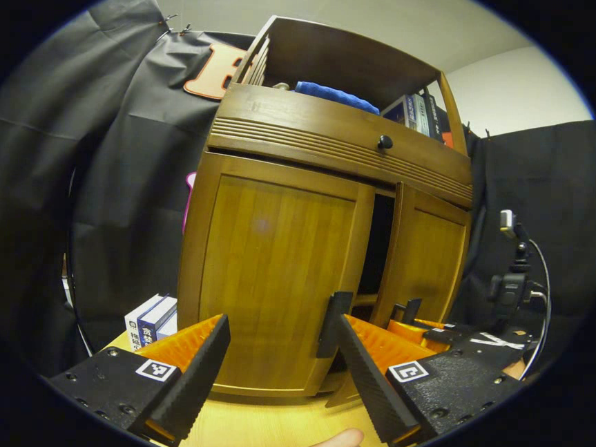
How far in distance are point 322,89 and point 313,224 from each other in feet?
0.916

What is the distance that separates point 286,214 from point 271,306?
0.152 meters

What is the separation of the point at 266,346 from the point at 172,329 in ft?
0.545

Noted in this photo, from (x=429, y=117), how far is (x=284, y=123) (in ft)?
1.516

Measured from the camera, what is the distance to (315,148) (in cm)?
30.0

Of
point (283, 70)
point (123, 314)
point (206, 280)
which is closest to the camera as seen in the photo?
point (206, 280)

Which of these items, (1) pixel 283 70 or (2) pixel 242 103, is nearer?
(2) pixel 242 103

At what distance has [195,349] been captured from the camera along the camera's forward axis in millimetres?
92

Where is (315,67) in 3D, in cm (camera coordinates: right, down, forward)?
(7.1, -60.6, 57.8)

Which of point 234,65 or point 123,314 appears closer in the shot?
point 123,314

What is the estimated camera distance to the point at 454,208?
1.089 feet

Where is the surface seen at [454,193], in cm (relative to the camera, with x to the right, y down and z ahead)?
(30.4, -6.2, 34.7)

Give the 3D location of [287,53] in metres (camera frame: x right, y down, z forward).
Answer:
(-0.023, -0.632, 0.519)

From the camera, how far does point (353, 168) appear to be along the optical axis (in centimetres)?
31.1

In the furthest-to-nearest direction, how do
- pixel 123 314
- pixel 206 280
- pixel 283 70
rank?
pixel 283 70 → pixel 123 314 → pixel 206 280

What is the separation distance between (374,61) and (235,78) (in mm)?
494

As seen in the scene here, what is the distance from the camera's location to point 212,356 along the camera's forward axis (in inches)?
3.93

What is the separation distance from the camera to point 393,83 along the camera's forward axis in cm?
57.3

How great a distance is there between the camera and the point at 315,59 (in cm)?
53.6

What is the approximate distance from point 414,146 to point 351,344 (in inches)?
14.87

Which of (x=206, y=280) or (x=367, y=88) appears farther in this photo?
(x=367, y=88)

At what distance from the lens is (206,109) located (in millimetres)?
605

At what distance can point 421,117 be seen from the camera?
0.480 m
